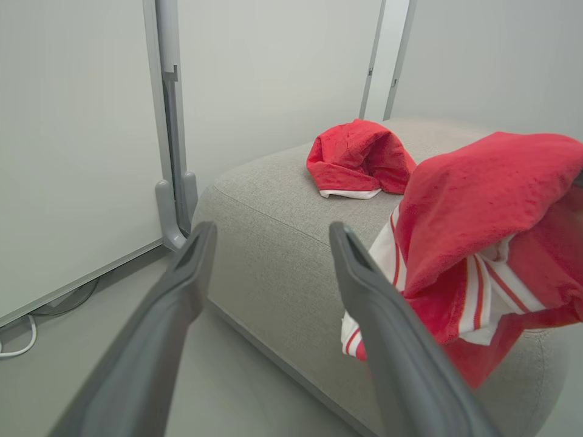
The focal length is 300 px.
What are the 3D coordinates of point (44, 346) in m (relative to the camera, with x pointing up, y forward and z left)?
(-0.259, 0.567, 0.497)

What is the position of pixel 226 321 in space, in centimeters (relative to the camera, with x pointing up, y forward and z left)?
(-20.8, 59.8, 13.0)

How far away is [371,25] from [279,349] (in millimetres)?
1317

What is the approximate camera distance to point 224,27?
2.246 ft

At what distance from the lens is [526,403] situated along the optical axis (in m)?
0.282

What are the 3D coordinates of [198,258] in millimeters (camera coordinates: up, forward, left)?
(-12, 86, 27)

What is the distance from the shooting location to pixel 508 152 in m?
0.162

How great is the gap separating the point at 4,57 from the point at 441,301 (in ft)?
2.089

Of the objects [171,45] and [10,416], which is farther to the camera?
[171,45]

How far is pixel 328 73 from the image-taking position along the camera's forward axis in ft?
3.652

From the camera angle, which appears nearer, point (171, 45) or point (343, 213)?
point (343, 213)

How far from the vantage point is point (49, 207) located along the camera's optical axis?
0.529 m

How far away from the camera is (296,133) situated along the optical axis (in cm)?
110.1

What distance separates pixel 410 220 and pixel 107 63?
60.1 cm

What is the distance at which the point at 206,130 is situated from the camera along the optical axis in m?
0.765

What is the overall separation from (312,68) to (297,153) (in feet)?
1.869

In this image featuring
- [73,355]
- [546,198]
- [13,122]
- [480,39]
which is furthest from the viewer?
[480,39]

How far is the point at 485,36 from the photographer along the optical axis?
1.037 metres

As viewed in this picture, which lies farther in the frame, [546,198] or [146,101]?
[146,101]

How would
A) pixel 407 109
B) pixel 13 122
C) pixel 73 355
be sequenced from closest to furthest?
pixel 13 122
pixel 73 355
pixel 407 109

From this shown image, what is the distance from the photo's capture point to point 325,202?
429mm

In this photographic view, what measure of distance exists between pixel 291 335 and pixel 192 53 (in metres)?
0.630

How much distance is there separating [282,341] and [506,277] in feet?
1.111
